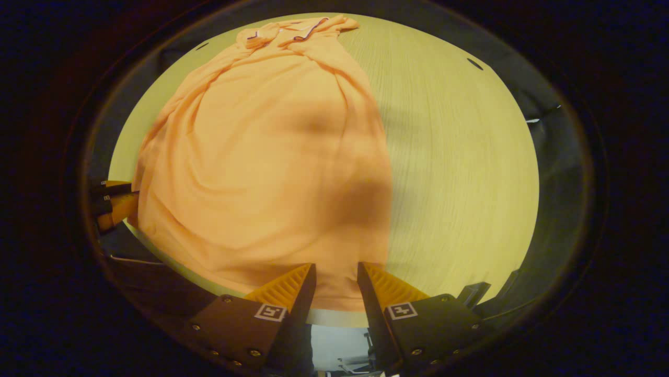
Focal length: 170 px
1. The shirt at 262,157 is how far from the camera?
around 0.125 m
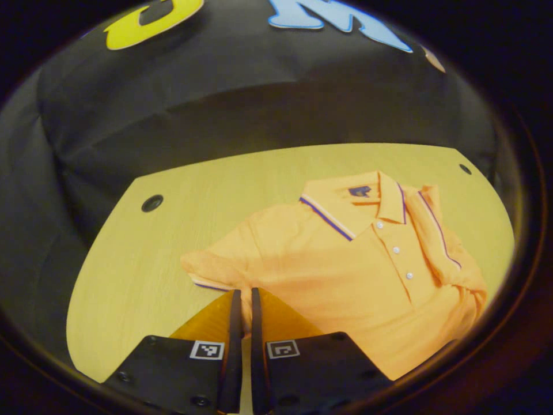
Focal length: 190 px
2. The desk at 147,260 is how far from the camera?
around 0.221 m
